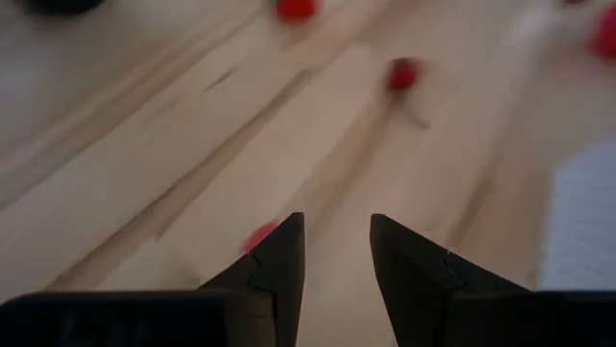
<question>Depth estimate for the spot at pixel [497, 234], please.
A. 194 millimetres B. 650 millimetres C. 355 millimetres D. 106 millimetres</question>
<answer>A</answer>
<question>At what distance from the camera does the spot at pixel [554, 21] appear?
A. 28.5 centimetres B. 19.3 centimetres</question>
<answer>A</answer>
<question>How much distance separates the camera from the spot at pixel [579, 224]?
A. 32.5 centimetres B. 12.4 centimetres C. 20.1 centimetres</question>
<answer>C</answer>
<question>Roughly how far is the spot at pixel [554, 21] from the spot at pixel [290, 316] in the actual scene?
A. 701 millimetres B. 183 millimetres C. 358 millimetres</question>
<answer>C</answer>
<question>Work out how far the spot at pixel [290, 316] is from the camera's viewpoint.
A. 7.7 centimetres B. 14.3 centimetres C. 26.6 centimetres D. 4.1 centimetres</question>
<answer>A</answer>
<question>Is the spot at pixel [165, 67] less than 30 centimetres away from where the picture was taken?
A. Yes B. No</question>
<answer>A</answer>
